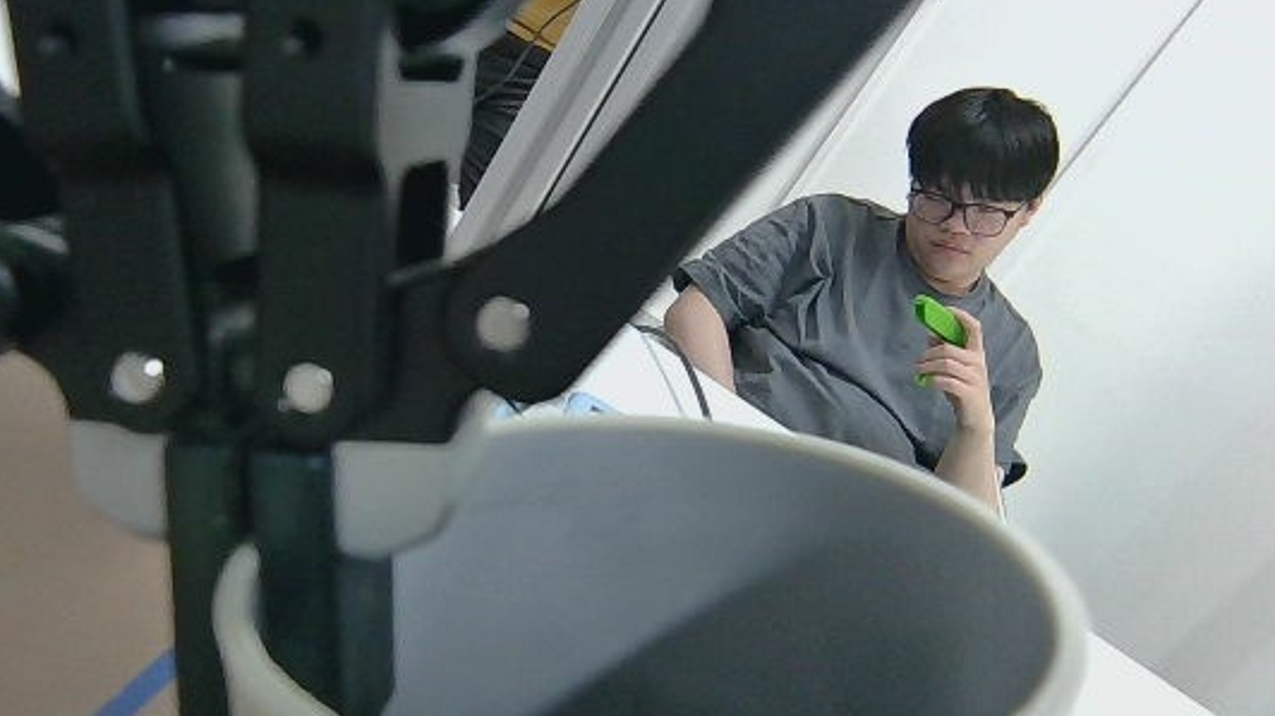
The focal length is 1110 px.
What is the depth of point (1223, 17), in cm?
205.5
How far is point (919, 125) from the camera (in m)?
1.62
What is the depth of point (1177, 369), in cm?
224.9
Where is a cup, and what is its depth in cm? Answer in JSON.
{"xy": [739, 683], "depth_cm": 14.5}
